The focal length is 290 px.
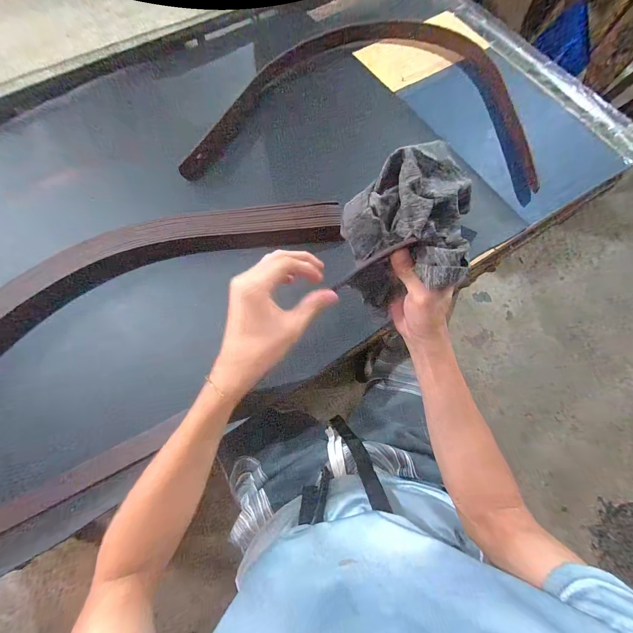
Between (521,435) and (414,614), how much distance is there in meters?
1.201

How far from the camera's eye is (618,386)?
4.036 feet

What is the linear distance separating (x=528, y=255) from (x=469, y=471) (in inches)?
55.37

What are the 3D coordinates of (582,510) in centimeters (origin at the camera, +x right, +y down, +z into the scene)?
(98.3, 71.9, 106.8)

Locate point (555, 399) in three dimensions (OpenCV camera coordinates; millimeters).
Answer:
(1007, 351, 1214)

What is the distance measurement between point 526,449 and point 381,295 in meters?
1.229

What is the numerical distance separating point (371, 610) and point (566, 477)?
1.300m

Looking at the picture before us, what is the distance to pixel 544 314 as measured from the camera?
4.387 ft

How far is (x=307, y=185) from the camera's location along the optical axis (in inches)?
25.66

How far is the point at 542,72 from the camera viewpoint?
679 mm

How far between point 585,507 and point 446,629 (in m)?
1.325

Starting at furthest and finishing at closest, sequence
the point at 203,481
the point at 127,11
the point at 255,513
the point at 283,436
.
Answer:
the point at 127,11 > the point at 283,436 > the point at 255,513 > the point at 203,481

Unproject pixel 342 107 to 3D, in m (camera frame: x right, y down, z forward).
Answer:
(0.057, -0.451, 0.624)

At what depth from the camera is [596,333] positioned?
1357 millimetres

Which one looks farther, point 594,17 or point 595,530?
point 595,530

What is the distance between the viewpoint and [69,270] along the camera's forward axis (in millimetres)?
466

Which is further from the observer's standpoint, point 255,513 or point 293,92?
point 293,92

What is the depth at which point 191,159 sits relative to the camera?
0.559m

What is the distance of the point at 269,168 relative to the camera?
2.049ft

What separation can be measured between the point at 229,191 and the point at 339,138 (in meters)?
0.264

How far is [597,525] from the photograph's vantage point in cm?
105.4

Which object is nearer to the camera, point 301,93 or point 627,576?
point 301,93

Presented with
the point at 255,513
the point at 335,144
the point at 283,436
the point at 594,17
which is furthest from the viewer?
the point at 594,17
